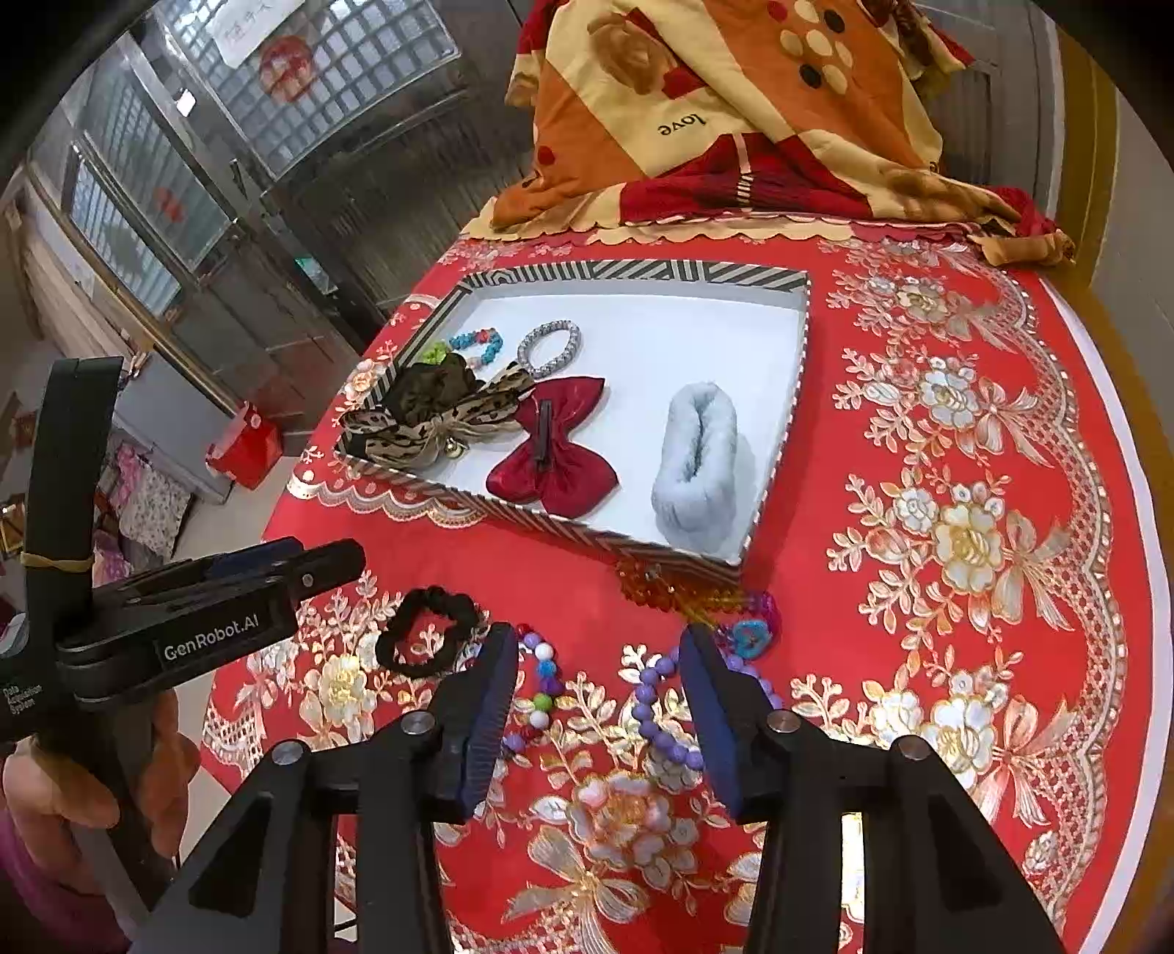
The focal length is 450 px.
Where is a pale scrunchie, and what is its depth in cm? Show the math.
Pixel: (695, 481)
Opposite edges: (661, 457), (733, 459)
Size in pixels = sqrt((733 - 661)^2 + (459 - 457)^2) = 72 px
Real size ≈ 3.4 cm
Depth = focal length * real size / size in pixels = 450 * 3.4 / 72 = 21.2 cm
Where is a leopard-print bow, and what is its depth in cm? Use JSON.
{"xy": [486, 412], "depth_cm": 31.2}
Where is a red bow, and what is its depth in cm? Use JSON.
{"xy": [556, 472], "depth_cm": 26.8}
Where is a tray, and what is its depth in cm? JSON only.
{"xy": [662, 326], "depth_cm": 32.0}
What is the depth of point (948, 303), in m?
0.254
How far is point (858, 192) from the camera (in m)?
0.314
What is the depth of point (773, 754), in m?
0.069
